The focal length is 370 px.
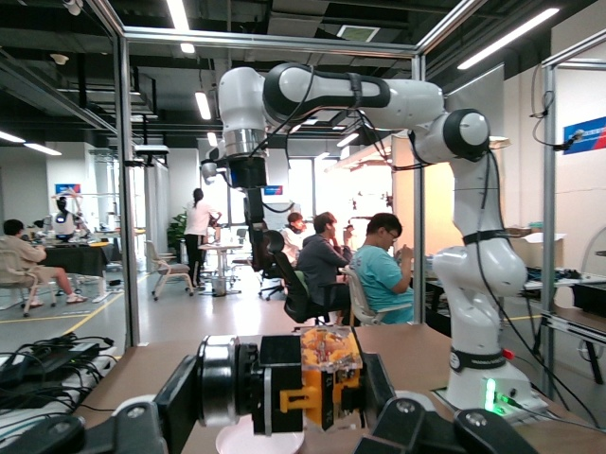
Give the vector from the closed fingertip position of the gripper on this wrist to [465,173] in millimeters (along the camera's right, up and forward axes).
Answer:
(361, 189, 640)

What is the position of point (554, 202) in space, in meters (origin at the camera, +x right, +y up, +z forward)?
(1.120, 0.127, 1.639)

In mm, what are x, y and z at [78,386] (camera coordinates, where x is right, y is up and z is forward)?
(-655, -447, 1045)

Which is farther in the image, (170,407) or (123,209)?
(123,209)

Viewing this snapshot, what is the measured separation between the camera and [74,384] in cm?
105.0

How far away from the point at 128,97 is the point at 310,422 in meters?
1.433

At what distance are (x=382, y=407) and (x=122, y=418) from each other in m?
0.079

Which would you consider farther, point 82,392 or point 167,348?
point 167,348

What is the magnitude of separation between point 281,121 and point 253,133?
5.7 cm

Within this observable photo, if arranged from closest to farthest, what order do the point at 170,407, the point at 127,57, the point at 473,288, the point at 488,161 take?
the point at 170,407 → the point at 488,161 → the point at 473,288 → the point at 127,57

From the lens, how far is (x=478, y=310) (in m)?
0.881

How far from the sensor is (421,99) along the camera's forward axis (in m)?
0.751

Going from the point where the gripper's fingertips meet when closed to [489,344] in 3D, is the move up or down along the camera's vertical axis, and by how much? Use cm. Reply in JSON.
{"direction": "down", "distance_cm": 20.8}

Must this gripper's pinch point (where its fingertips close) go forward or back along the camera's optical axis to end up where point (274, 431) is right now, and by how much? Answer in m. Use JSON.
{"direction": "back", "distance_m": 0.027}

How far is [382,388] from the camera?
0.126 meters

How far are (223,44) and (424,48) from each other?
0.775 meters

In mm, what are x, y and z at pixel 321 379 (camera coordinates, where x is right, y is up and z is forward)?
(6, -55, 136)

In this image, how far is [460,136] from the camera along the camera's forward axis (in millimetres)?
732

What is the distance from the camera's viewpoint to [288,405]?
0.136m

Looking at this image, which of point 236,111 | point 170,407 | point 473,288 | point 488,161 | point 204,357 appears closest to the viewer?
point 170,407

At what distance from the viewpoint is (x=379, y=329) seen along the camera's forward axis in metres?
1.566

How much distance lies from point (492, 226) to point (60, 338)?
1397mm

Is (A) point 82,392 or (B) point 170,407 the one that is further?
(A) point 82,392

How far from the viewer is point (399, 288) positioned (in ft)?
7.418

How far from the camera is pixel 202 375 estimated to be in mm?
138

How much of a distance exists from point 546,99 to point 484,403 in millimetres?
1365

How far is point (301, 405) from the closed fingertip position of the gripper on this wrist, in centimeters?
2.9
